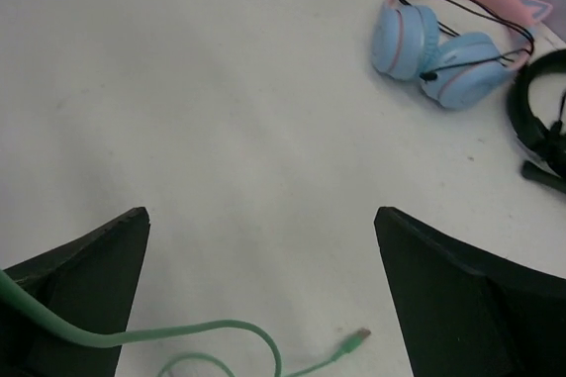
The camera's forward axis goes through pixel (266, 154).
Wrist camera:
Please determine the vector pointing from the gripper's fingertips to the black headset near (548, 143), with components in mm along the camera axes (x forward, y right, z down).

(235, 284, -33)

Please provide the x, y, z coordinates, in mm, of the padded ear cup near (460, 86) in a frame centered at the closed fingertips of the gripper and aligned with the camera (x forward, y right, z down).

(245, 200, -92)

